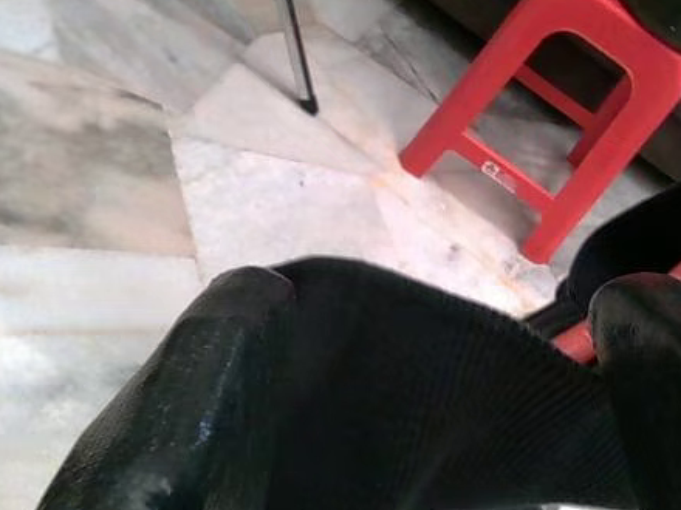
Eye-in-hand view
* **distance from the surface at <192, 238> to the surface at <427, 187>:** 0.43 metres
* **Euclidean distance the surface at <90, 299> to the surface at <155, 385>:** 0.78 metres
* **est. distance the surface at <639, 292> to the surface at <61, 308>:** 0.79 metres
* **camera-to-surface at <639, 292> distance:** 0.09 metres
